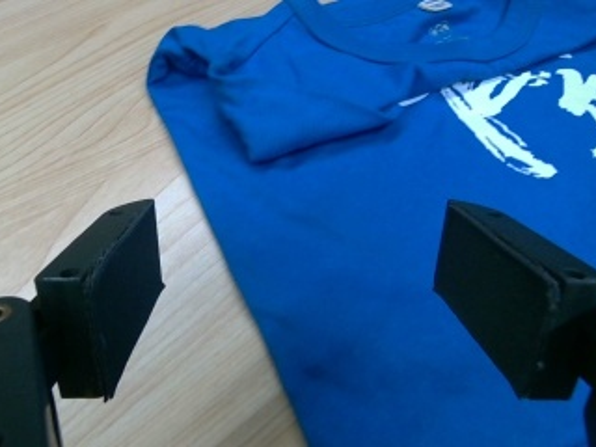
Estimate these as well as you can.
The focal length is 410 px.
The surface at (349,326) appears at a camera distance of 14.8 centimetres.
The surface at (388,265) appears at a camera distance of 16.2 centimetres.
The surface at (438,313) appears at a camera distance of 15.4 centimetres.
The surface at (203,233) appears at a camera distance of 16.2 centimetres.
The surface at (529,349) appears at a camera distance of 7.7 centimetres.
